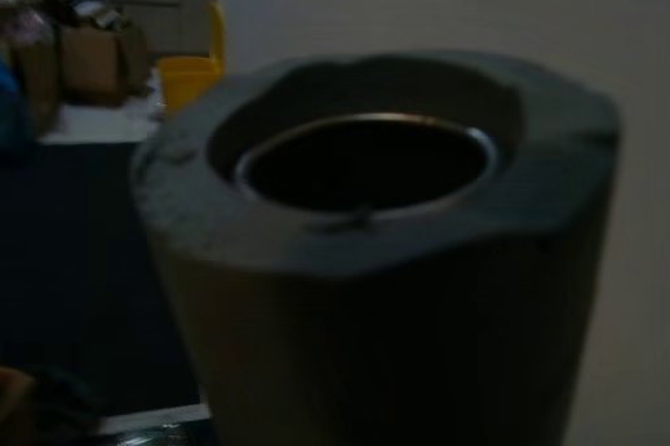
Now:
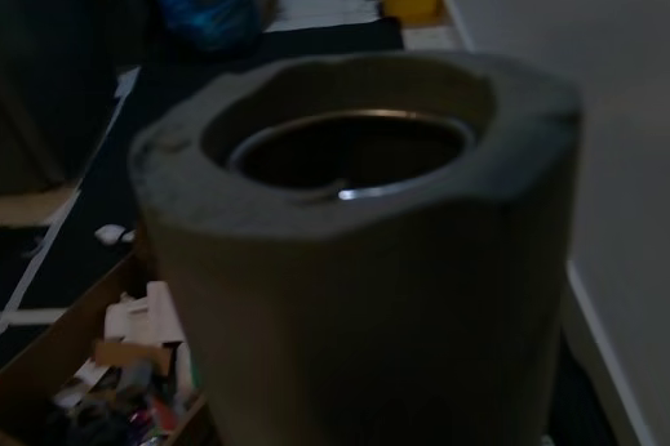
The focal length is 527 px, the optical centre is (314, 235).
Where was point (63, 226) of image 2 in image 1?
out of view
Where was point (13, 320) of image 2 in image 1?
out of view
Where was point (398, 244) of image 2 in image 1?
on the gripper
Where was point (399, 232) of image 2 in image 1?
on the gripper
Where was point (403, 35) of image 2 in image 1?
hidden
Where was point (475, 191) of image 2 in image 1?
on the gripper
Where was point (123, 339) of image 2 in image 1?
out of view
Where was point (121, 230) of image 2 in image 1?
out of view
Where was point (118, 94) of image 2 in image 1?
out of view
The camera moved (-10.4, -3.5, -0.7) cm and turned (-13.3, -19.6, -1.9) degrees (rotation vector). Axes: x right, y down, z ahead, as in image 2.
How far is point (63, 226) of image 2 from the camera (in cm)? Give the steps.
In image 1: out of view, so can't triangulate
Depth by eye ≈ 119.0 cm
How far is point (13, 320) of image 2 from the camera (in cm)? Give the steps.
In image 1: out of view, so can't triangulate
Depth by eye ≈ 101.5 cm
